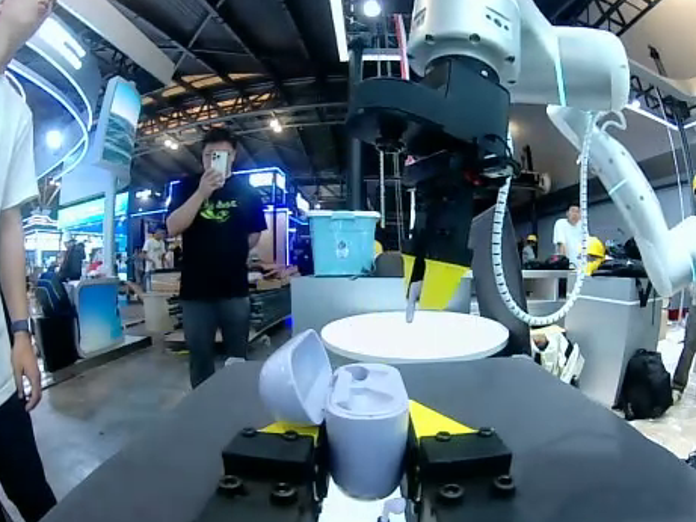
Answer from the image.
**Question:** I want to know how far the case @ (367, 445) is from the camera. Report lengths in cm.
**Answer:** about 8cm

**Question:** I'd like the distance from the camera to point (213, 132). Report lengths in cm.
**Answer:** about 140cm

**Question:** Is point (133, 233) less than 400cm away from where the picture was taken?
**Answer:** no

